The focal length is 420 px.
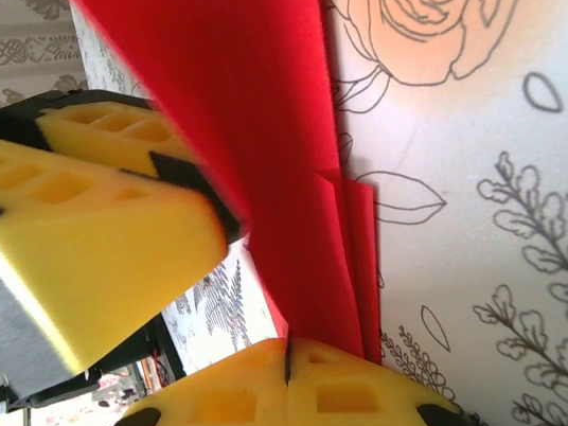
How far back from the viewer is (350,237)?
0.074m

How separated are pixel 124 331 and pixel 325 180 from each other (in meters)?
0.049

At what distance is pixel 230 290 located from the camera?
16.2 centimetres

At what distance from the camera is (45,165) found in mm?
84

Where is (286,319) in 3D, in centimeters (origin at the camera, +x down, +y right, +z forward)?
(2.4, 0.1, 9.5)

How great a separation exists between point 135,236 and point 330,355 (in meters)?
0.043

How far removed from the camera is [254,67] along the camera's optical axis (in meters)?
0.075

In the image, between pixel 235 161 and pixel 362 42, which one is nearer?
pixel 362 42

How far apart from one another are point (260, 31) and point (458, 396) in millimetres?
67

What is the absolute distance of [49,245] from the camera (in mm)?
70

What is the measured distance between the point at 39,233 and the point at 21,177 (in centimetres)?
2.2

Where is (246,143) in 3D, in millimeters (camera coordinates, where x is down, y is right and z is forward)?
(-14, -8, 84)

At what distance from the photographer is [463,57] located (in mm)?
46

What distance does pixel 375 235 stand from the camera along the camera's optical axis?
2.74 inches

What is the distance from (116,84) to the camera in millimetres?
295

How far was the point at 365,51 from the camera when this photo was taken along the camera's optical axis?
0.197ft

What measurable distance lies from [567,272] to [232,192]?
0.060m

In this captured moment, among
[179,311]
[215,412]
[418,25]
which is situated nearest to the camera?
[418,25]

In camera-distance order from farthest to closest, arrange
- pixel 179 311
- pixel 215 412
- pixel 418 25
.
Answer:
pixel 179 311 > pixel 215 412 > pixel 418 25

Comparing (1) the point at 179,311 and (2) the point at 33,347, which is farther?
(1) the point at 179,311

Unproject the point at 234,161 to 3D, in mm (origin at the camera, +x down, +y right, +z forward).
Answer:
(-11, -10, 86)

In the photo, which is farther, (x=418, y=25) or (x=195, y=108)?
(x=195, y=108)
